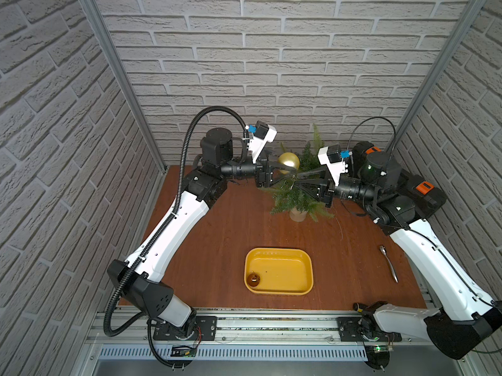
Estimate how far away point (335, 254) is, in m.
0.930
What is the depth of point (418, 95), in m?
0.931
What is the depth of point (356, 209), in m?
1.069
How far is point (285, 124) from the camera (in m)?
1.082
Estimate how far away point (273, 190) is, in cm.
88.9
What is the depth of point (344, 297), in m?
0.827
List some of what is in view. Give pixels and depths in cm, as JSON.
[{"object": "shiny brown ball ornament", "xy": [253, 279], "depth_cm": 82.2}, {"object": "metal spoon", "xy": [396, 279], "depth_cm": 85.3}, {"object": "yellow plastic tray", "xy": [281, 271], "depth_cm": 87.8}]
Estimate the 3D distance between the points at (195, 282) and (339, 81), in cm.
97.1
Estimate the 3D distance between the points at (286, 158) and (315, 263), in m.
0.519
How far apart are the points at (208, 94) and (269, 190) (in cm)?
48.4
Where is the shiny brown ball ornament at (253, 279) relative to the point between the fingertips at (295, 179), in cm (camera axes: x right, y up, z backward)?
-11.7, -35.1, -22.2
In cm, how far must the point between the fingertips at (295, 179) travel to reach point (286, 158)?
6.3
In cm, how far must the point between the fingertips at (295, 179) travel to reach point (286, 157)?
6.5
